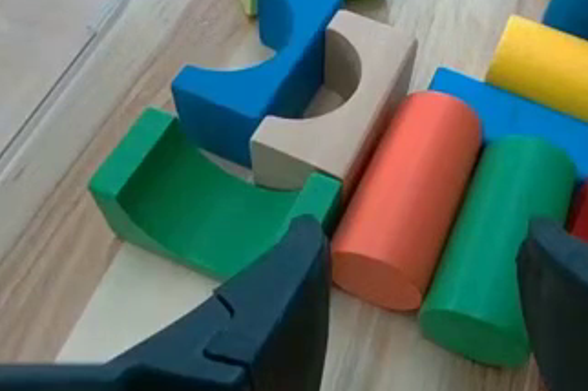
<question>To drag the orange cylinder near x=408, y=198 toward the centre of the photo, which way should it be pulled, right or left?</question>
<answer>left</answer>
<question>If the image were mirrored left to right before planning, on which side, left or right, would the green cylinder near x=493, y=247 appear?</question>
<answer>left</answer>
